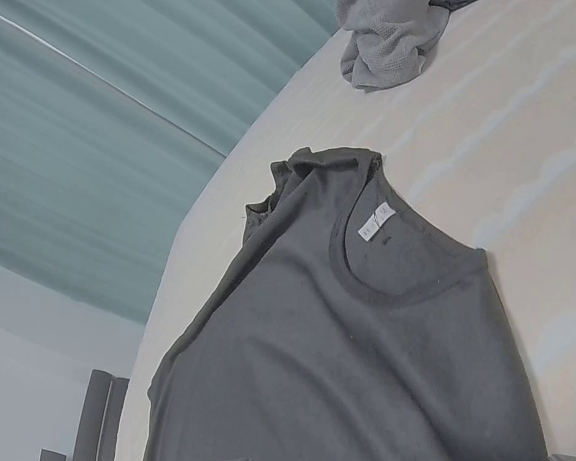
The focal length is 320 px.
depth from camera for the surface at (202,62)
152.7 cm

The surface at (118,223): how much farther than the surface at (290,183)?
167.1 cm

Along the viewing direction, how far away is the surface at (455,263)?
15.8 cm

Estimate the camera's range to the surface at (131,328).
275.3 cm

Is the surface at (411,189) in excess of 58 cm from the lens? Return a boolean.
false

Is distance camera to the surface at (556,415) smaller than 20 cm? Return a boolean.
true

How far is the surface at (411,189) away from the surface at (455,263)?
9.4 cm

